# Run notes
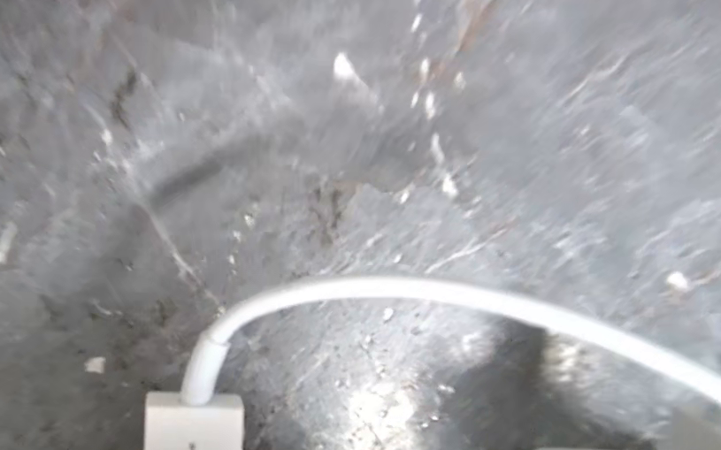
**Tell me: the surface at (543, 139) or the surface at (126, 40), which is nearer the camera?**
The surface at (126, 40).

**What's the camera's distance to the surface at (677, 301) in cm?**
About 12.5 centimeters.

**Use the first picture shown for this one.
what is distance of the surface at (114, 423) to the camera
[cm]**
About 10.0 centimeters.

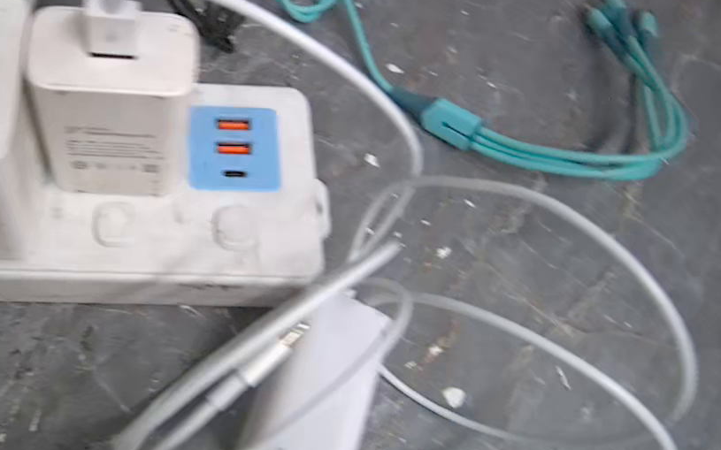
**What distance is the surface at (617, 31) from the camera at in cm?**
About 33.5 centimeters.

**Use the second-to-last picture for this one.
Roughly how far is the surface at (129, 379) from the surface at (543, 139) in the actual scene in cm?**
About 8.3 centimeters.

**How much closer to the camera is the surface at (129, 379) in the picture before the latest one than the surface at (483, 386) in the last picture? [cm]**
14.7 centimeters.

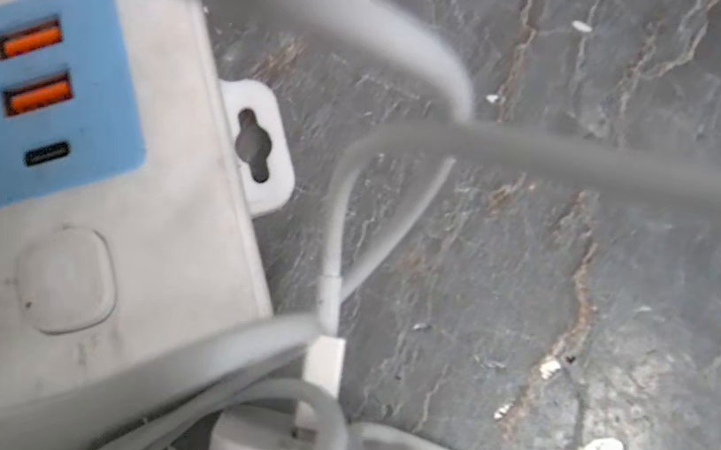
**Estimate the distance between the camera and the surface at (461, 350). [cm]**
About 12.6 centimeters.

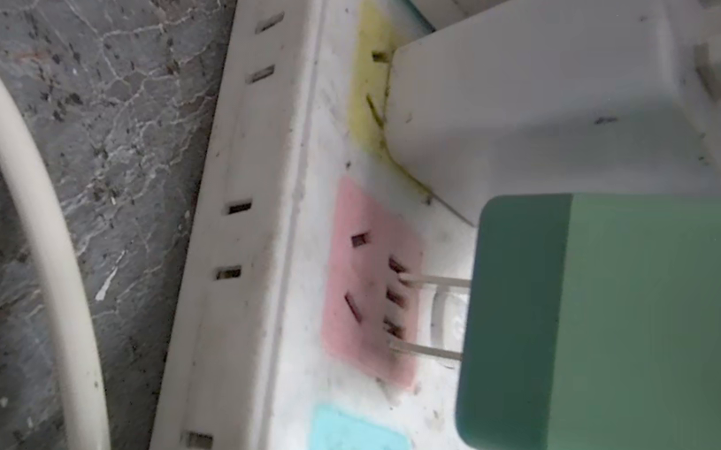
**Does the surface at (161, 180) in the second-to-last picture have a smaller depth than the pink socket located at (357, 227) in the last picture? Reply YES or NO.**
YES.

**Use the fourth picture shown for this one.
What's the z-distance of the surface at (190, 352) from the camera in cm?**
About 10.7 centimeters.

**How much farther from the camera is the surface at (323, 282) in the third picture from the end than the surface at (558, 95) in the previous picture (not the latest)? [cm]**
4.0 centimeters.

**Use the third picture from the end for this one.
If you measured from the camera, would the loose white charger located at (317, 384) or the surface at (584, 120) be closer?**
The loose white charger located at (317, 384).

